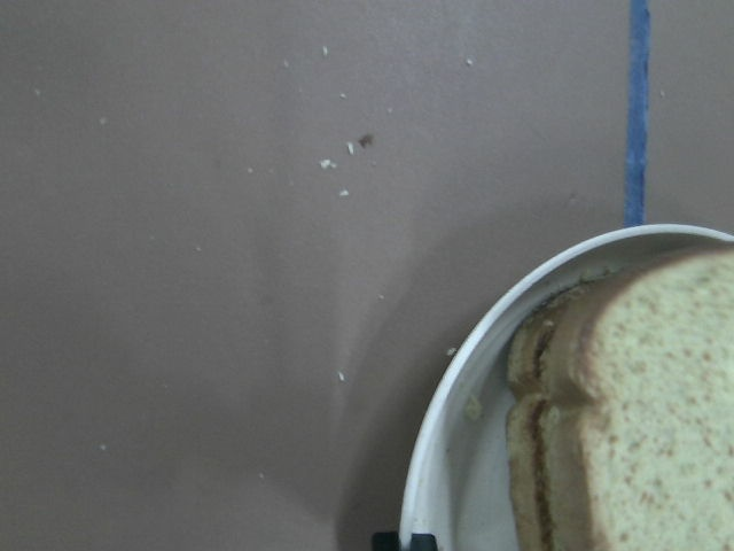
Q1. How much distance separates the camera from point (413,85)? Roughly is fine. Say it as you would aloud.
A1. Nineteen centimetres

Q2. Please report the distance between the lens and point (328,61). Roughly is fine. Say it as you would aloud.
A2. Eighteen centimetres

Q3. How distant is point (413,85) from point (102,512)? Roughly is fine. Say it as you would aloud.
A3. Seventeen centimetres

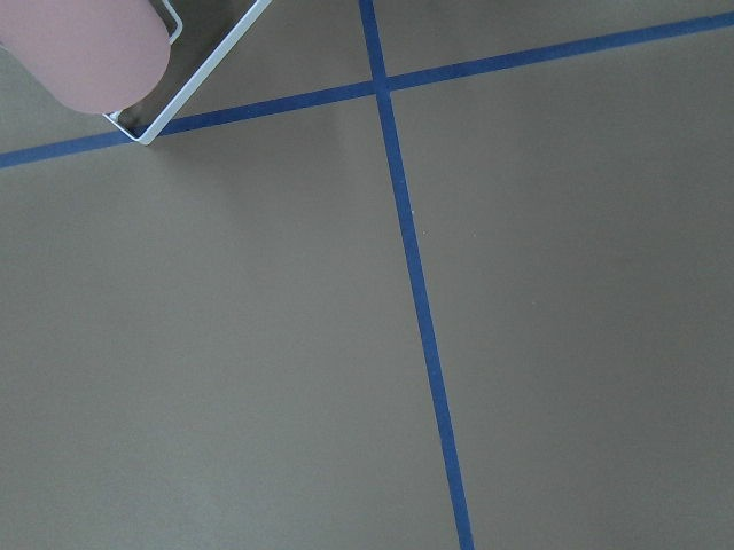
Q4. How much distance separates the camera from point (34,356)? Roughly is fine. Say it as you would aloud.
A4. Thirty-eight centimetres

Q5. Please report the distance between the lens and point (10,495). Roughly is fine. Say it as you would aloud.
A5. Thirty-eight centimetres

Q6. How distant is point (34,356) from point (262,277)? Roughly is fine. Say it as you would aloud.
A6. Seventeen centimetres

